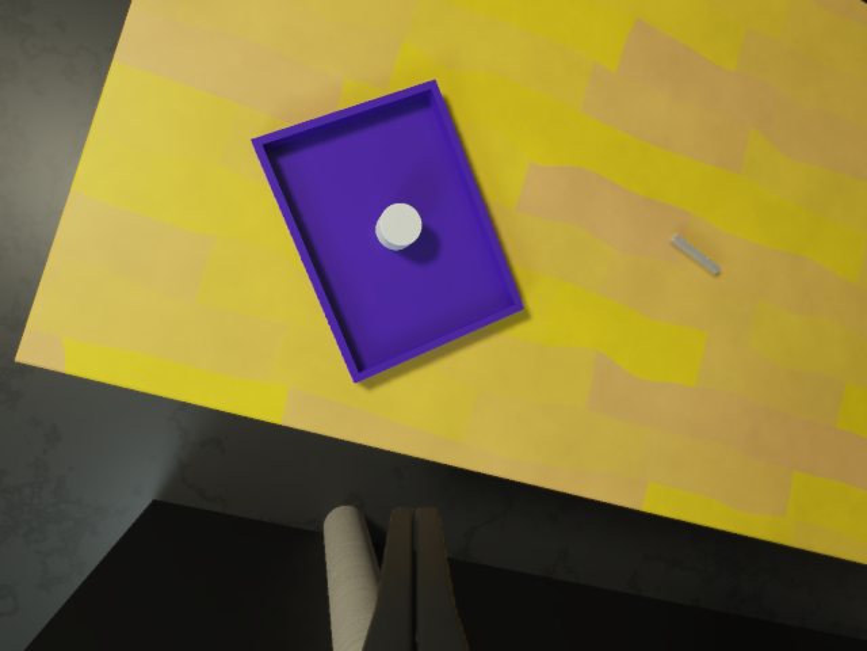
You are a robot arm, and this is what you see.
To touch the tray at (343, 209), the robot must shift its gripper 5.3 cm left, 0.6 cm up and 30.5 cm forward.
The forward offset of the driver bit from the gripper's fingertips along the gripper's axis is 34.3 cm.
Depth aside, aligning with the point at (547, 170) needs a move of 11.2 cm right and 2.6 cm up.
